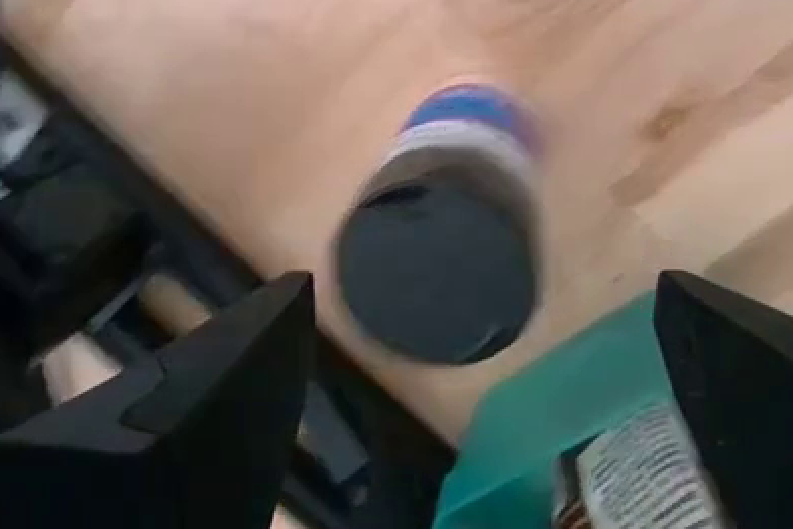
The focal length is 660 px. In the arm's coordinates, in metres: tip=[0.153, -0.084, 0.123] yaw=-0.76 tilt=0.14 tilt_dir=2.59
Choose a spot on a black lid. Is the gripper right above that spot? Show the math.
Black lid: at (434, 243)
Spot straight below the gripper: (487, 228)
Offset right in the picture ≈ -0.011 m
Offset up in the picture ≈ -0.004 m
Picture right, in the arm's axes = (cos(yaw), sin(yaw)) = (cos(-0.76), sin(-0.76)) = (0.725, -0.689)
Picture up, in the arm's axes = (-sin(yaw), cos(yaw)) = (0.689, 0.725)
Move = offset right × picture right + offset up × picture up = -0.011 × (0.725, -0.689) + (-0.004) × (0.689, 0.725) = (-0.011, 0.005) m
New position = tip + move = (0.153, -0.084) + (-0.011, 0.005) = (0.142, -0.079) m
Length of the move = √((-0.011)² + 0.005²) = 0.012 m
Lined up (within 0.02 m)? 0.012 < 0.02, so yes
